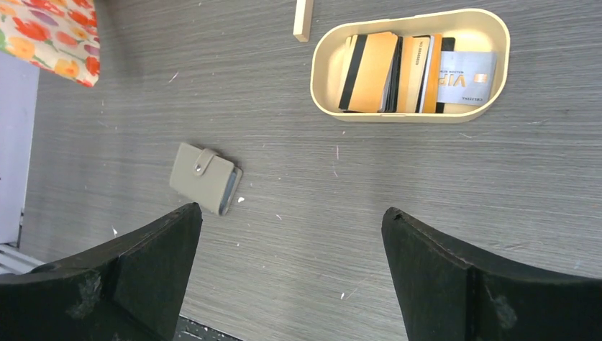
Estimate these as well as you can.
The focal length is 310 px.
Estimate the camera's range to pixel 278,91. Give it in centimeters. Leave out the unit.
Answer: 41.9
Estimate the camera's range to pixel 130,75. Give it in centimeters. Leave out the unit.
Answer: 55.4
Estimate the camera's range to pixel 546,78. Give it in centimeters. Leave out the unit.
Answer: 29.6
